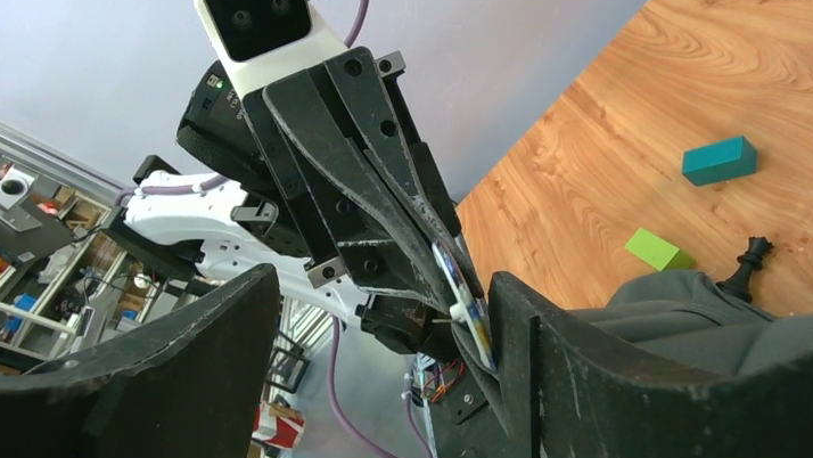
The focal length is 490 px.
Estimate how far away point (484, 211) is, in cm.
72.6
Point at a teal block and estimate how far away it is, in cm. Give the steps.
Pixel: (720, 162)
Edges: (714, 143), (723, 179)
Apparent span = √((723 − 714)² + (179 − 143)²) = 37 px
True span ≈ 3.2 cm
Depth = focal length × true span ÷ apparent span = 490 × 3.2 ÷ 37 = 42.4 cm
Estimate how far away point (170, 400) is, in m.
0.081
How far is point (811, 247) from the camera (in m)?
0.348
